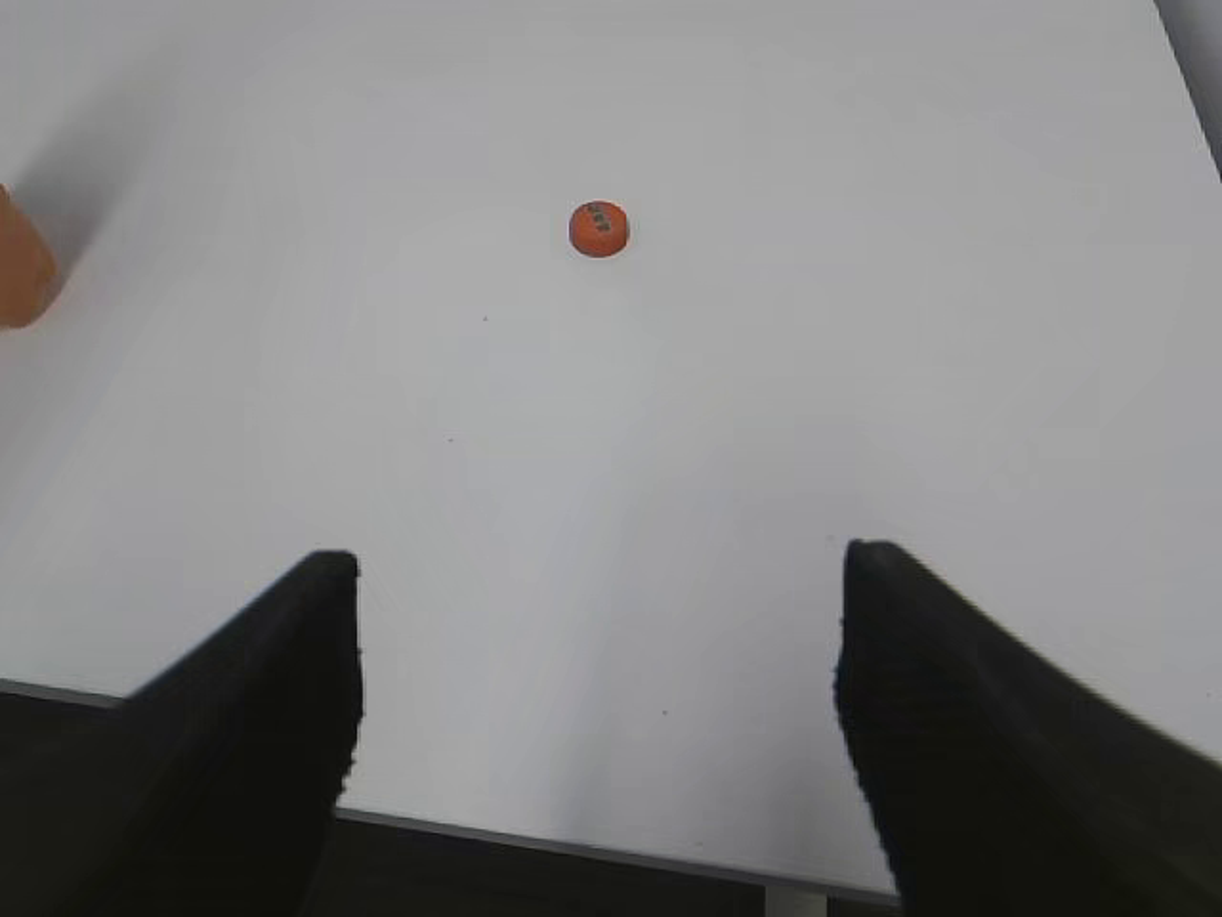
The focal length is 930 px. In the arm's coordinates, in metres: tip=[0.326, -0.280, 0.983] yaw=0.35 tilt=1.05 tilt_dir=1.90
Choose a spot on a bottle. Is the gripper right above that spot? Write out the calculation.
Bottle: pixel (21, 256)
Where the gripper would land: (569, 910)
Offset right in the picture ≈ -0.250 m
Offset up in the picture ≈ 0.266 m
Picture right, in the arm's axes = (cos(yaw), sin(yaw)) = (cos(0.35), sin(0.35)) = (0.939, 0.343)
Picture up, in the arm's axes = (-sin(yaw), cos(yaw)) = (-0.343, 0.939)
Move = offset right × picture right + offset up × picture up = -0.250 × (0.939, 0.343) + 0.266 × (-0.343, 0.939) = (-0.326, 0.164) m
New position = tip + move = (0.326, -0.280) + (-0.326, 0.164) = (0.000, -0.116) m
Length of the move = √((-0.326)² + 0.164²) = 0.365 m
Lined up (within 0.02 m)? 0.365 ≥ 0.02, so no
